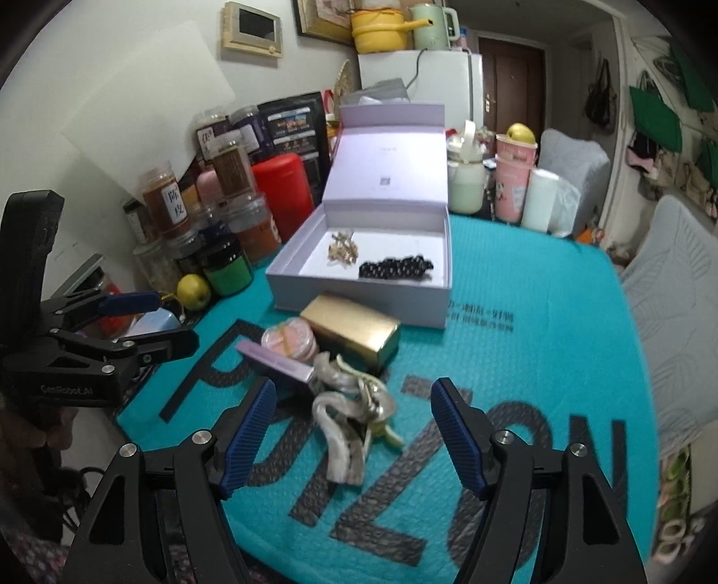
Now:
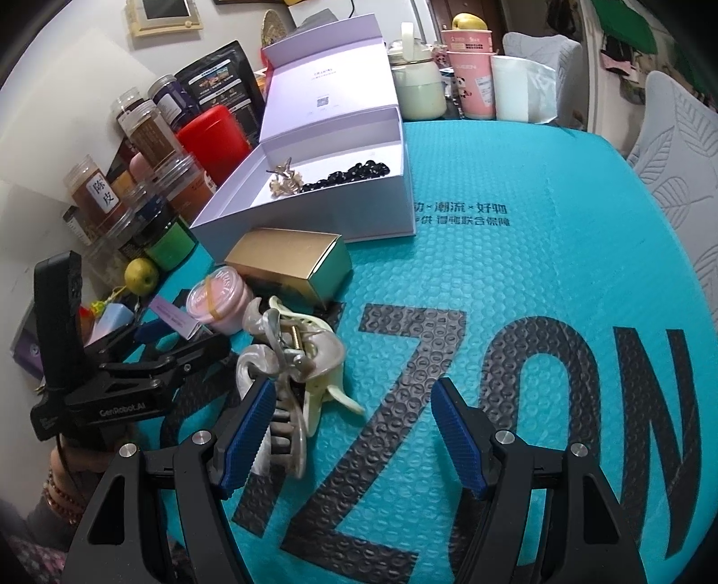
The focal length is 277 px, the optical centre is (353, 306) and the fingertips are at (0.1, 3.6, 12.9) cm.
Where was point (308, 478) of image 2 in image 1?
[360, 486]
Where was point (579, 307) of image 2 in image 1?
[548, 398]
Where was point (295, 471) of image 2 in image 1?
[356, 481]
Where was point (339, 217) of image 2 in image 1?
[396, 304]
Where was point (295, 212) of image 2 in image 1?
[363, 292]
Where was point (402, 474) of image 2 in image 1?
[422, 488]
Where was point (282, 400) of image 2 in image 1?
[344, 432]
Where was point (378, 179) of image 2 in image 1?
[431, 285]
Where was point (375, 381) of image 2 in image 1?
[409, 427]
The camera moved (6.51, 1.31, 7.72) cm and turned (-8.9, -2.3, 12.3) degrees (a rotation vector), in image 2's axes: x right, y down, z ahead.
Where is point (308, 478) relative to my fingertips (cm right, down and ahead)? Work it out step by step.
Same point in image 1: (360, 486)
Lens distortion: too large to triangulate
Estimated depth ≈ 13.6 cm
Right of the camera ≈ -2.6 cm
Down from the camera ≈ 9.9 cm
From the fingertips = (right, down, depth) - fingertips = (-2.6, 9.9, 13.6) - (0.1, 3.6, 12.9) = (-2.7, 6.3, 0.7) cm
If I closed now, would that point be between the fingertips? no
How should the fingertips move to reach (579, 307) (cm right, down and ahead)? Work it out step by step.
Same point in image 1: (548, 398)
Lens distortion: too large to triangulate
Estimated depth ≈ 14.4 cm
Right of the camera ≈ 15.6 cm
Down from the camera ≈ 0.1 cm
From the fingertips = (right, down, depth) - fingertips = (15.6, 0.1, 14.4) - (0.1, 3.6, 12.9) = (15.5, -3.5, 1.5) cm
If I closed now, would that point be between the fingertips? no
